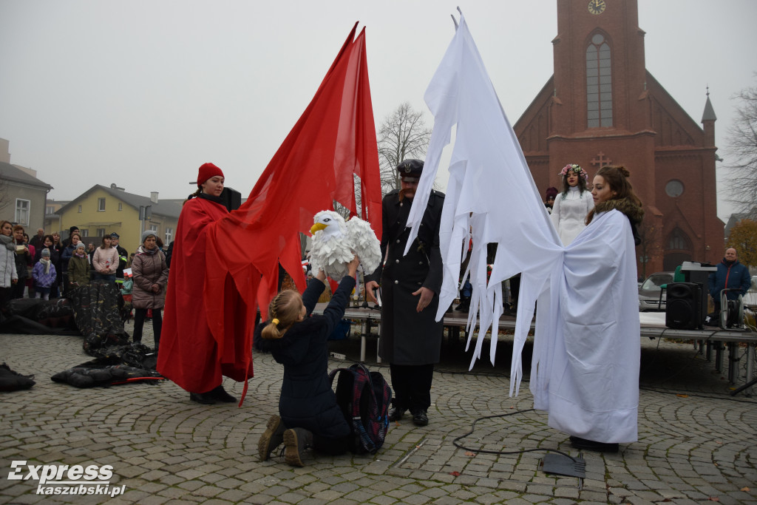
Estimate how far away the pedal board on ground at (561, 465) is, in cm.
334.4
